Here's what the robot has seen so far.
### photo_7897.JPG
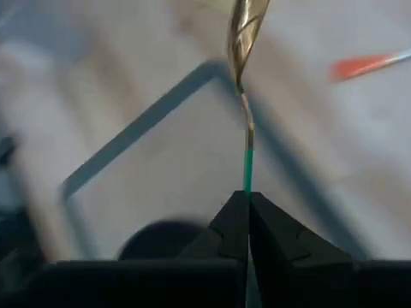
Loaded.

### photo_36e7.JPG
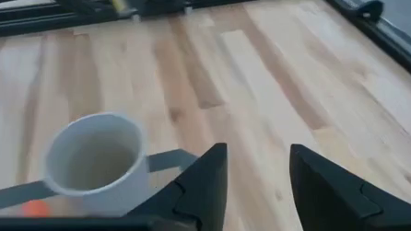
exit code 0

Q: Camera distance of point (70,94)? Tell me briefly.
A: It's about 462 mm away.
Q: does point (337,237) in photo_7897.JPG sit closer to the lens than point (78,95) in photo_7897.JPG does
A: Yep.
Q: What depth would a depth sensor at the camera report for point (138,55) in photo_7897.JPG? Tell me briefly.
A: Around 372 mm.
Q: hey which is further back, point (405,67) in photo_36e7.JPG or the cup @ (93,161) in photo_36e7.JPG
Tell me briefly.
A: The farther one is point (405,67) in photo_36e7.JPG.
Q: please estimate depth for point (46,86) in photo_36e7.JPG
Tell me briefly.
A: Its depth is about 477 mm.
